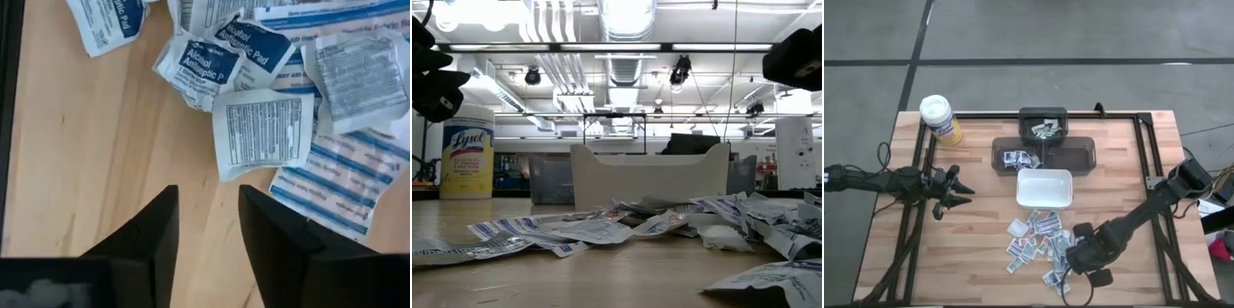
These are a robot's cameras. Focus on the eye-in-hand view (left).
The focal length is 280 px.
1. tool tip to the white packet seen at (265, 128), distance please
Around 5.8 centimetres.
